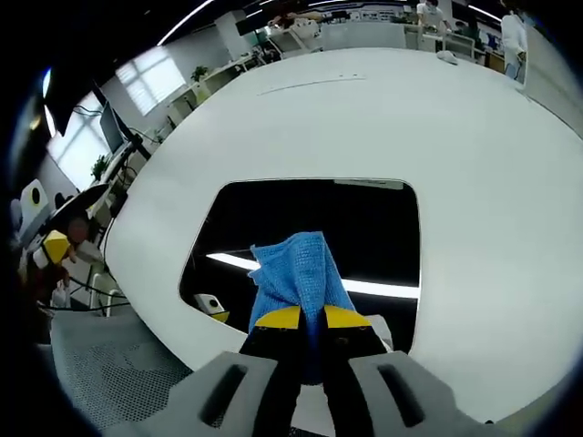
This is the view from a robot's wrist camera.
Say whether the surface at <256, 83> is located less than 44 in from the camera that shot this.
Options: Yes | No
Yes
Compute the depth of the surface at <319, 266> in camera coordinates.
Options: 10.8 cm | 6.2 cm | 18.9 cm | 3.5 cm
10.8 cm
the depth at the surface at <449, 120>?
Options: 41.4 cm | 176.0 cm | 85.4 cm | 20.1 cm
20.1 cm
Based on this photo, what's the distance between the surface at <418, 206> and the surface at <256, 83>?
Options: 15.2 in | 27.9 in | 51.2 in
27.9 in
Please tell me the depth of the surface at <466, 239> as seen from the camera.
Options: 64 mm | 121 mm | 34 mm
121 mm
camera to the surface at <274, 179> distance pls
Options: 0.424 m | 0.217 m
0.217 m
